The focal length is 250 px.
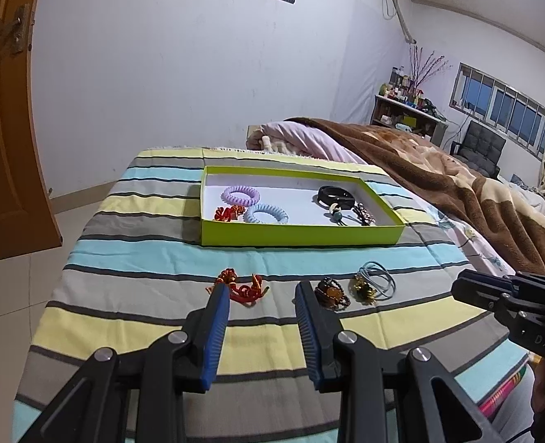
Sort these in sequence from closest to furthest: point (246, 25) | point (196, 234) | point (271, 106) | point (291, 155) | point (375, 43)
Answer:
point (196, 234)
point (291, 155)
point (246, 25)
point (271, 106)
point (375, 43)

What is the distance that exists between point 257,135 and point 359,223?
617 mm

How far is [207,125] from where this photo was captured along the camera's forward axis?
135.8cm

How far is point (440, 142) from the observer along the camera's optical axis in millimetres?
2153

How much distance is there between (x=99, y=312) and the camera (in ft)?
0.58

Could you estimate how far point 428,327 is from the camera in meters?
0.23

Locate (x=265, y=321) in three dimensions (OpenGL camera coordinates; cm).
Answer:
(-0.6, -8.9, -21.3)

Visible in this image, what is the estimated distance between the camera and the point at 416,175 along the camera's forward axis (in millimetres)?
752

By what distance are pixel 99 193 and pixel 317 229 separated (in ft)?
4.17

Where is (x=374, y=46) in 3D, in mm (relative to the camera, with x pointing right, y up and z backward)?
(976, 1638, -1815)

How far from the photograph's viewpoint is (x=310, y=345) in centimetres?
8.3

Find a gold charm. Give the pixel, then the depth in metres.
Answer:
[365,289], 0.255 metres

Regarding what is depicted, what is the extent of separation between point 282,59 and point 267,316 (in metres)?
1.63

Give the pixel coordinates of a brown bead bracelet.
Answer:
(331, 294)

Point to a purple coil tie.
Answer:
[240, 195]

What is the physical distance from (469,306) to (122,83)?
1425 millimetres

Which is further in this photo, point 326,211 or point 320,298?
point 326,211

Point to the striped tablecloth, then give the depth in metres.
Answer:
[166,253], 0.254 metres

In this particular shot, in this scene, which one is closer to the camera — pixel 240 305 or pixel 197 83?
pixel 240 305

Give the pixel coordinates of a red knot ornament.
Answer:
[242,288]

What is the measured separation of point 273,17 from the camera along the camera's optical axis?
1.16 meters

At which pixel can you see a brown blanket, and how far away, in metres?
(470, 191), 0.666 metres

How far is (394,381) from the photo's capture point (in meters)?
0.06
